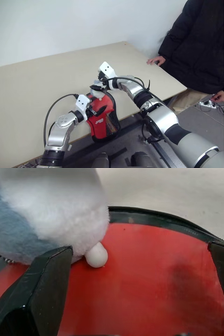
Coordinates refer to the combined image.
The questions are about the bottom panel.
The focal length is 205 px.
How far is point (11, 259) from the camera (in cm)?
11.7
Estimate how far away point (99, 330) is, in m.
0.097
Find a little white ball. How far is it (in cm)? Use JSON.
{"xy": [96, 255], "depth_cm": 12.7}
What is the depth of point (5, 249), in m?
0.112
